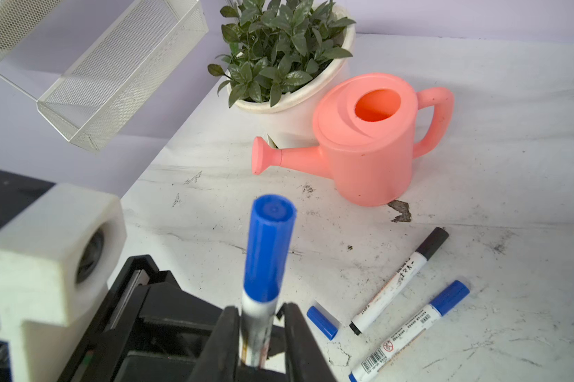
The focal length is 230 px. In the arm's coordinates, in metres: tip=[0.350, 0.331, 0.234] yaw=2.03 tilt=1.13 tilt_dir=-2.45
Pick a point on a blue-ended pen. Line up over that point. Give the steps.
Blue-ended pen: pixel (258, 299)
Where the gripper would land: (255, 316)
Error right in the picture ≈ 0.010 m
Error up in the picture ≈ 0.002 m
Picture right, in the arm's axes = (cos(yaw), sin(yaw)) = (cos(2.03), sin(2.03)) = (-0.443, 0.896)
Picture up, in the arm's axes = (-sin(yaw), cos(yaw)) = (-0.896, -0.443)
Move = error right × picture right + error up × picture up = 0.010 × (-0.443, 0.896) + 0.002 × (-0.896, -0.443) = (-0.006, 0.008) m
New position = tip + move = (0.350, 0.331) + (-0.006, 0.008) = (0.344, 0.339) m
Distance to move = √((-0.006)² + 0.008²) = 0.010 m
Lined up to begin with (within 0.02 m)? 0.010 < 0.02, so yes
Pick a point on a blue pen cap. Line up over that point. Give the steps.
Blue pen cap: pixel (328, 328)
Where the gripper would land: (255, 316)
Error right in the picture ≈ -0.012 m (measured parallel to the ground, though from here the point appears right of the landing spot)
Error up in the picture ≈ 0.010 m (measured parallel to the ground, though from here the point appears below the landing spot)
Picture right, in the arm's axes = (cos(yaw), sin(yaw)) = (cos(2.03), sin(2.03)) = (-0.443, 0.896)
Picture up, in the arm's axes = (-sin(yaw), cos(yaw)) = (-0.896, -0.443)
Move = error right × picture right + error up × picture up = -0.012 × (-0.443, 0.896) + 0.010 × (-0.896, -0.443) = (-0.004, -0.015) m
New position = tip + move = (0.350, 0.331) + (-0.004, -0.015) = (0.346, 0.316) m
Distance to move = √((-0.004)² + (-0.015)²) = 0.016 m
Lined up to begin with (within 0.02 m)? 0.016 < 0.02, so yes
